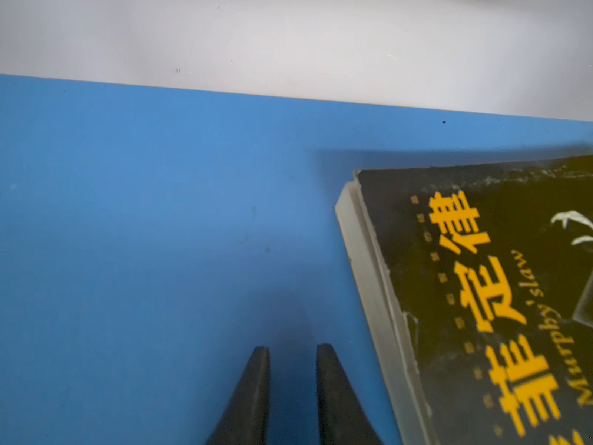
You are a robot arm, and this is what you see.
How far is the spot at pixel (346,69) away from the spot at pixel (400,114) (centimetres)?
My estimate is 15.6 centimetres.

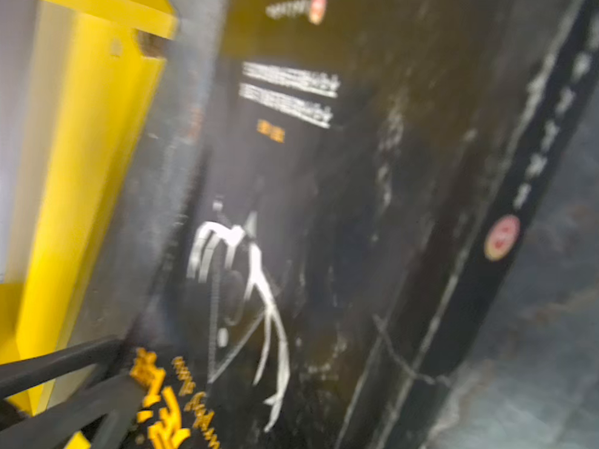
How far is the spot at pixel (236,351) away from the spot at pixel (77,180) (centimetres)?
My estimate is 25.9 centimetres.

